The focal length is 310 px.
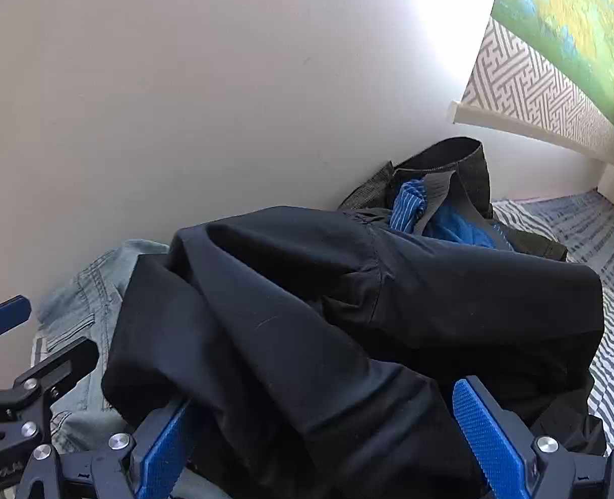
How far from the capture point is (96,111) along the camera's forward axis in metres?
0.248

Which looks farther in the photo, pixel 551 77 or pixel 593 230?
pixel 593 230

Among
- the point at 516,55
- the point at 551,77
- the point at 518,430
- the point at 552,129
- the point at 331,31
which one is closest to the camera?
the point at 518,430

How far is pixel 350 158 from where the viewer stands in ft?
1.454

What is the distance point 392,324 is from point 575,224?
0.953m

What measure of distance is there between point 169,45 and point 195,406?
326 mm

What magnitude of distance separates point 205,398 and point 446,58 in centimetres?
51.5

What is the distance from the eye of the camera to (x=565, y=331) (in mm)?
106

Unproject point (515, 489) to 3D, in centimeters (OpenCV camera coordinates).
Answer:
(4.8, 5.4, 4.3)

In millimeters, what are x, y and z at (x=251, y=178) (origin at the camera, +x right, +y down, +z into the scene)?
(-74, -94, 398)

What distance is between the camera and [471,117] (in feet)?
1.420

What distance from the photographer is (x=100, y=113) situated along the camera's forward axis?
253mm

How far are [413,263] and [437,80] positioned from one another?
42.7 cm

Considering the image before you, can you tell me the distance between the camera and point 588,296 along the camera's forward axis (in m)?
0.107

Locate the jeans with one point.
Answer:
[79, 293]

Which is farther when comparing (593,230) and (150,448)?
(593,230)

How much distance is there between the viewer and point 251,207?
1.386 ft

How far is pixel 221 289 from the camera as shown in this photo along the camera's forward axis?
0.300 ft
